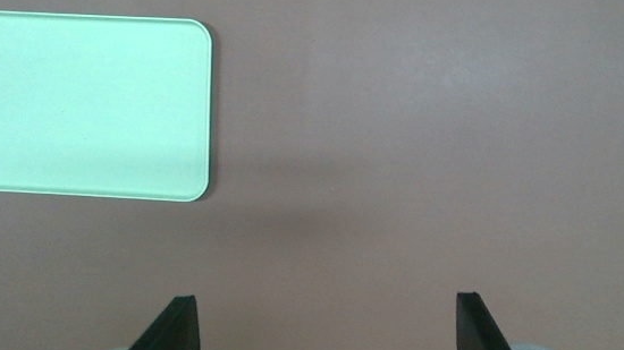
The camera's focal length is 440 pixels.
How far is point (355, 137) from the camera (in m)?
0.639
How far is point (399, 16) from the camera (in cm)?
62.2
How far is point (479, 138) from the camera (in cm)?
63.3
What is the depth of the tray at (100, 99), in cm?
65.1
